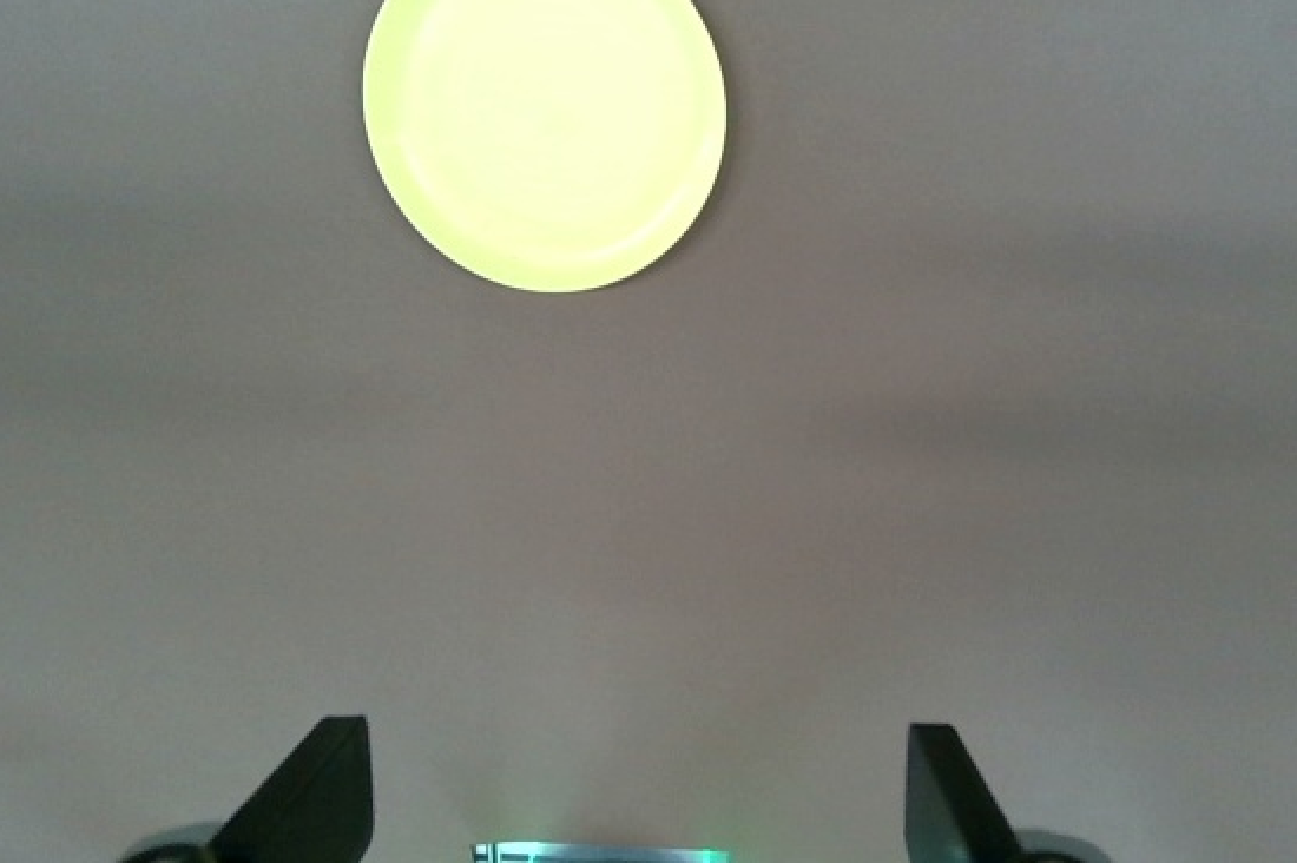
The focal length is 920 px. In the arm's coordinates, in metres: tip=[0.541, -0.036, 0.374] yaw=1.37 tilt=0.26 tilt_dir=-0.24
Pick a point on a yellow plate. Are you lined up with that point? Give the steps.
Yellow plate: at (543, 78)
Spot straight below the gripper: (689, 275)
Error right in the picture: about -0.073 m
Error up in the picture: about 0.104 m
Picture right, in the arm's axes = (cos(yaw), sin(yaw)) = (cos(1.37), sin(1.37)) = (0.199, 0.980)
Picture up, in the arm's axes = (-sin(yaw), cos(yaw)) = (-0.980, 0.199)
Move = error right * picture right + error up * picture up = -0.073 * (0.199, 0.980) + 0.104 * (-0.980, 0.199) = (-0.116, -0.051) m
Target = tip + move = (0.541, -0.036) + (-0.116, -0.051) = (0.425, -0.087) m
Length of the move = sqrt((-0.116)^2 + (-0.051)^2) = 0.127 m
Lined up (within 0.02 m)? 0.127 >= 0.02, so no
